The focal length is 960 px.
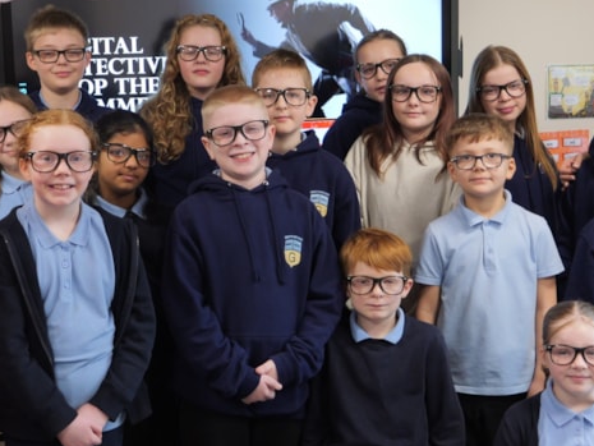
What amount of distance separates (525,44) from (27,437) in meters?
2.56

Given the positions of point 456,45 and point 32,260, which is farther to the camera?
point 456,45

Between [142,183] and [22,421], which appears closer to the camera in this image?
[22,421]

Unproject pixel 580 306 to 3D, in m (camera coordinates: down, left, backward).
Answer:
(0.19, -0.64, -2.16)

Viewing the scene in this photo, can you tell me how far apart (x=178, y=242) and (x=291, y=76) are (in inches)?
23.3

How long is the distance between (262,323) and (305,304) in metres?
0.12

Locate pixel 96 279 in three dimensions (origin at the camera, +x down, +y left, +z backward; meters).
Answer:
(0.12, 0.42, -1.99)

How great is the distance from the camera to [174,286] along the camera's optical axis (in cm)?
216

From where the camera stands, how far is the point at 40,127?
1.98 metres

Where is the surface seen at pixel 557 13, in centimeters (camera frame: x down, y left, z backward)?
(-81, -101, -374)

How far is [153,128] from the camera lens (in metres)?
2.63

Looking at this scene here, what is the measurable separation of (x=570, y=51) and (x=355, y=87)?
0.90m

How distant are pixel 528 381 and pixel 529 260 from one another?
304mm

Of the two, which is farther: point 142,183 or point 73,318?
point 142,183

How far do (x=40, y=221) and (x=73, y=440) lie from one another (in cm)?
45

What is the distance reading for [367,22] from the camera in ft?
11.4

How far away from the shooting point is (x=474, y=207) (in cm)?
241

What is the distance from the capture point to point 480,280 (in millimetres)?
2346

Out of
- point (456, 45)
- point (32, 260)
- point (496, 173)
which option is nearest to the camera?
point (32, 260)

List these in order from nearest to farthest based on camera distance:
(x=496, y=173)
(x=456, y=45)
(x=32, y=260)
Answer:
(x=32, y=260) → (x=496, y=173) → (x=456, y=45)

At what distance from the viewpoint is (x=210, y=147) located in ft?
7.38

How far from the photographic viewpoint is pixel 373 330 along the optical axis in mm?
2242

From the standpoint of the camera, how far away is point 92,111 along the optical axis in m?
2.77
